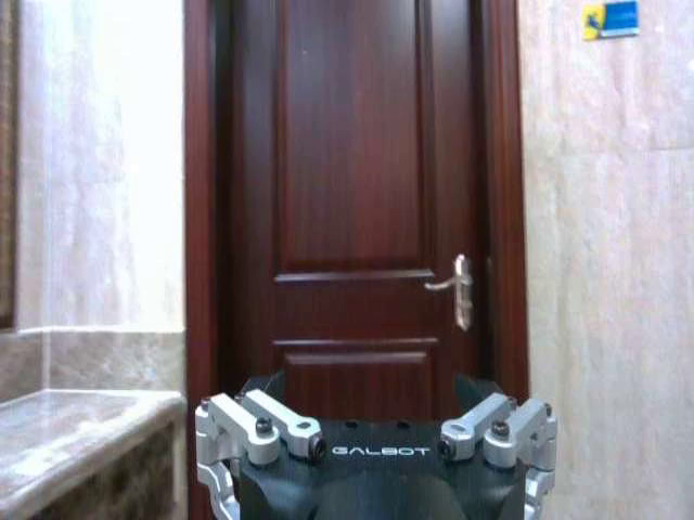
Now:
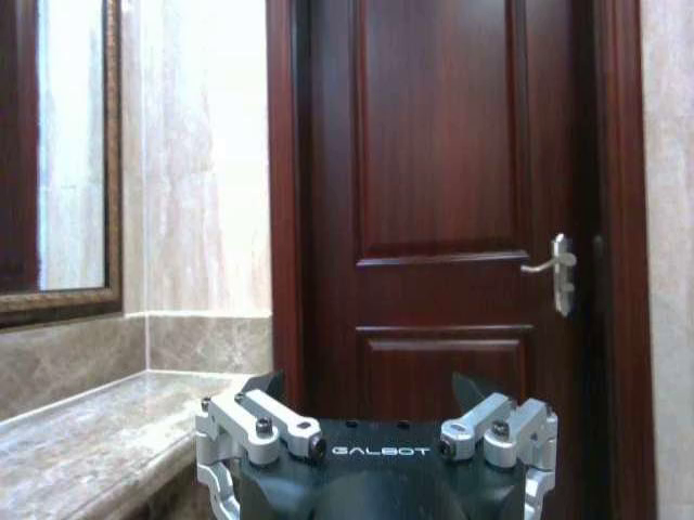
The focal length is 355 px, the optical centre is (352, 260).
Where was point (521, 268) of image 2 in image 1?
[426, 285]
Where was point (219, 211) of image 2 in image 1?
[133, 223]
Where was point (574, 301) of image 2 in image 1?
[472, 317]
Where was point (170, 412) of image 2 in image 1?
[58, 435]
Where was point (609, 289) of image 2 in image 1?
[497, 306]
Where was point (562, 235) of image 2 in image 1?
[462, 256]
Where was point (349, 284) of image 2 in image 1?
[267, 299]
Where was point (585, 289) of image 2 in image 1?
[480, 306]
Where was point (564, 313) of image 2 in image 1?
[464, 328]
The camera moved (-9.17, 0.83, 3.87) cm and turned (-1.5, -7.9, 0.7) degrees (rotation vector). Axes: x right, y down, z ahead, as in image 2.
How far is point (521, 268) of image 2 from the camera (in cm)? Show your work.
Match in image 1: (426, 285)
Lens distortion: small
Without the rotation = (426, 285) rotated by (1.5, 7.9, -0.7) degrees = (479, 275)
Disparity in x = 479 - 521 = -42 px
Pixels from centre = 479 - 352 = 127 px
Depth = (focal length × move right - pixels from centre × move ahead) / disparity = (355 × (-9.17) - 127 × 3.87) / (-42) = (-3255.35 - 491.49) / (-42) = -3746.84 / (-42) = 89.2 cm
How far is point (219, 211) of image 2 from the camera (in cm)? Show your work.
Match in image 1: (133, 223)
Lens distortion: small, but non-square pixels can throw off triangulation
Estimated depth ≈ 102.8 cm
